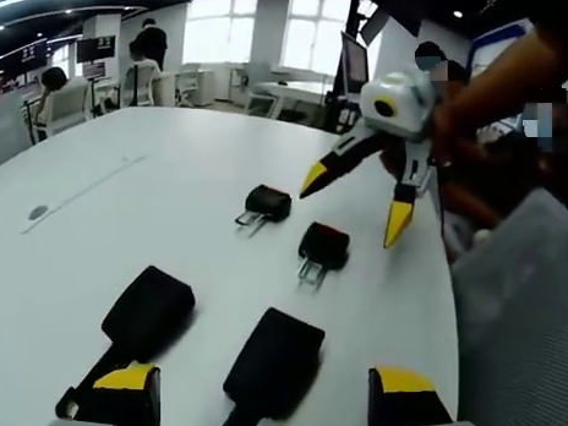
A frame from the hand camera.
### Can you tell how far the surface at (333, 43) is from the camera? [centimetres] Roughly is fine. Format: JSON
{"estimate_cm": 348}

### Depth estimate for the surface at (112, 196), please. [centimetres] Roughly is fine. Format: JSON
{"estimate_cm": 34}

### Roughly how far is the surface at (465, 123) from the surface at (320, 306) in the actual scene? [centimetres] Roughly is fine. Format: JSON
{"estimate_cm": 28}

